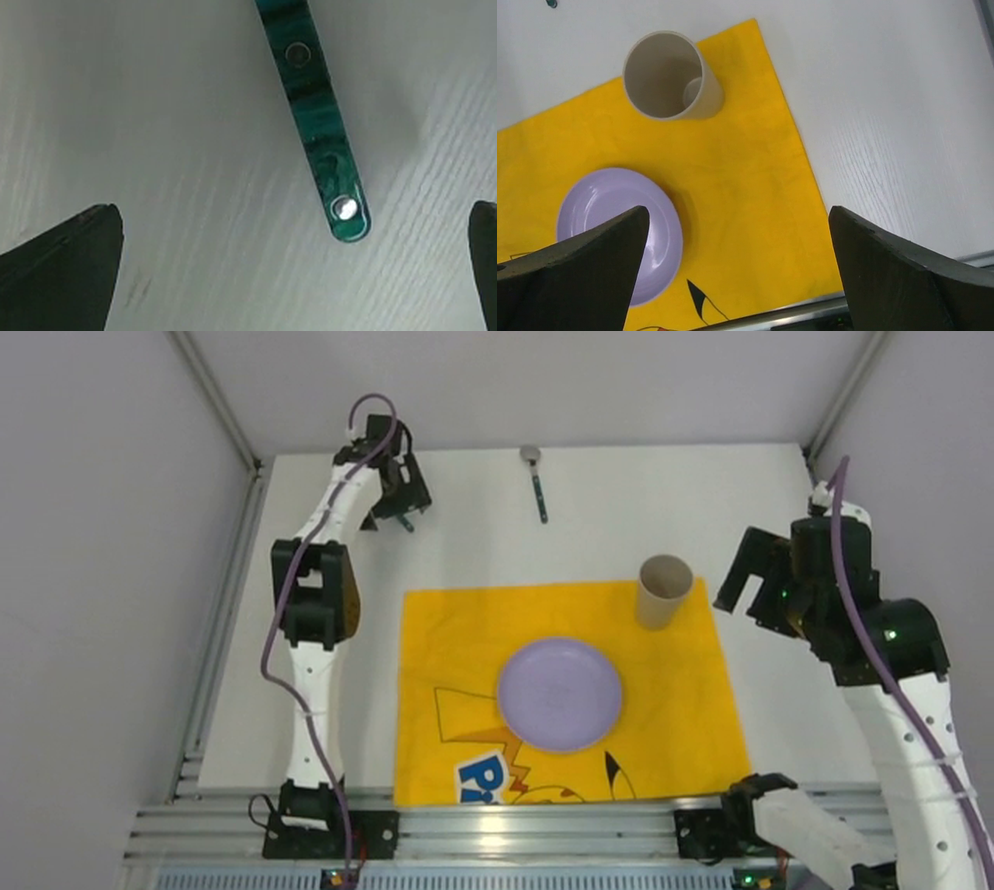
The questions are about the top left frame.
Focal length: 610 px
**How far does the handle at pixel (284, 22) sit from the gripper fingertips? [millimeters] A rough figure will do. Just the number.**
49

